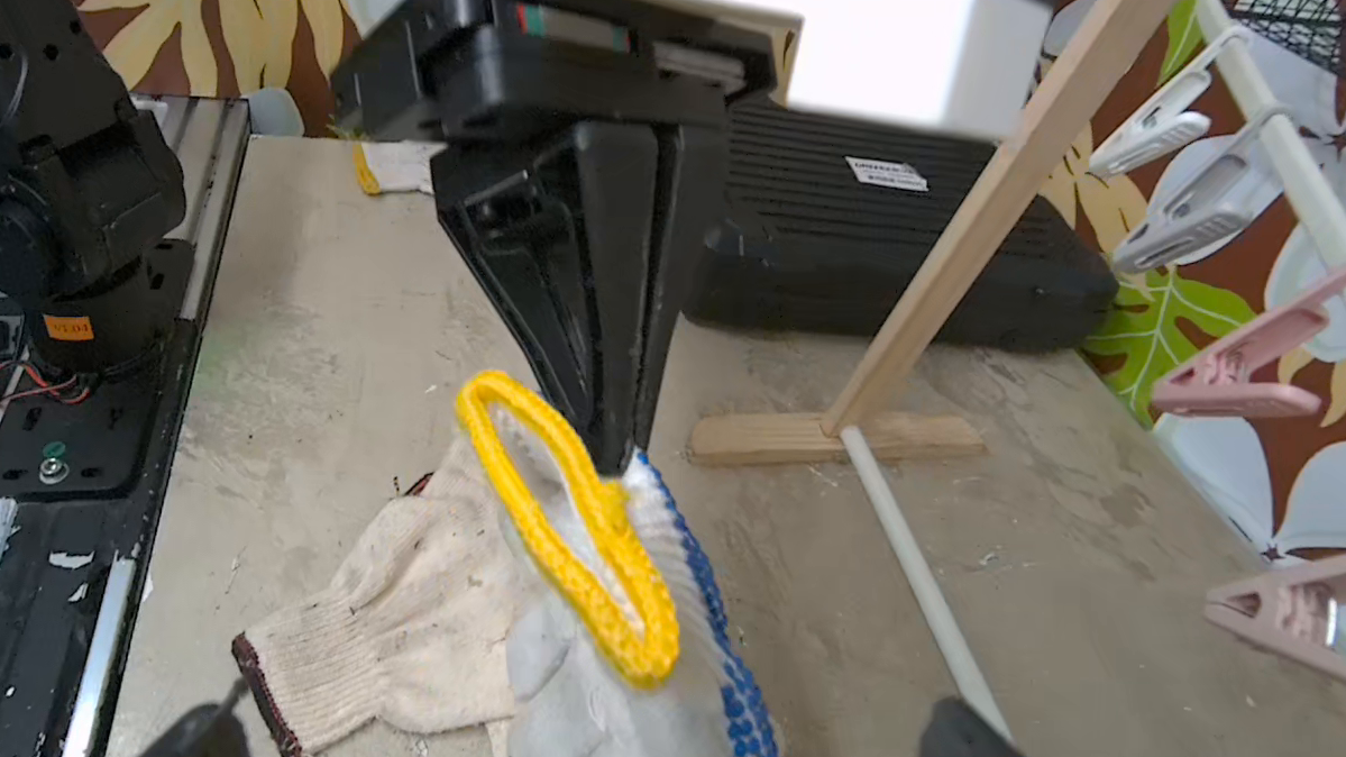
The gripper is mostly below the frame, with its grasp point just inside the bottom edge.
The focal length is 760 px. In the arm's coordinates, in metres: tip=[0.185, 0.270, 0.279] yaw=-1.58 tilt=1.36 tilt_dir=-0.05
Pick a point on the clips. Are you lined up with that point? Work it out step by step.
Clips: at (1237, 377)
Where the gripper would land, going straight down: below the image
Error right in the image ≈ 0.229 m
Error up in the image ≈ 0.142 m
Image right, in the arm's axes = (cos(yaw), sin(yaw)) = (cos(-1.58), sin(-1.58)) = (-0.009, -1.000)
Image up, in the arm's axes = (-sin(yaw), cos(yaw)) = (1.000, -0.009)
Move = error right × image right + error up × image up = 0.229 × (-0.009, -1.000) + 0.142 × (1.000, -0.009) = (0.140, -0.230) m
Goal = tip + move = (0.185, 0.270) + (0.140, -0.230) = (0.325, 0.040) m
Length of the move = √(0.140² + (-0.230)²) = 0.269 m
Lined up (within 0.02 m)? 0.269 ≥ 0.02, so no
